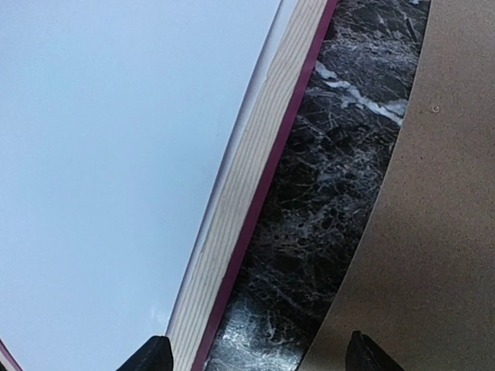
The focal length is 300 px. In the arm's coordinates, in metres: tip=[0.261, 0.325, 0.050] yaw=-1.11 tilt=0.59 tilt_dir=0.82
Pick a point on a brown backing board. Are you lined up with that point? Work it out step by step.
Brown backing board: pixel (442, 283)
Where the gripper would land: (279, 321)
Error right in the image: about 0.076 m
Error up in the image: about 0.017 m
Image right, in the arm's axes = (cos(yaw), sin(yaw)) = (cos(-1.11), sin(-1.11)) = (0.445, -0.896)
Image up, in the arm's axes = (-sin(yaw), cos(yaw)) = (0.896, 0.445)
Move = error right * image right + error up * image up = 0.076 * (0.445, -0.896) + 0.017 * (0.896, 0.445) = (0.049, -0.061) m
Target = tip + move = (0.261, 0.325) + (0.049, -0.061) = (0.310, 0.264) m
Length of the move = sqrt(0.049^2 + (-0.061)^2) = 0.078 m
Lined up (within 0.02 m)? 0.078 >= 0.02, so no
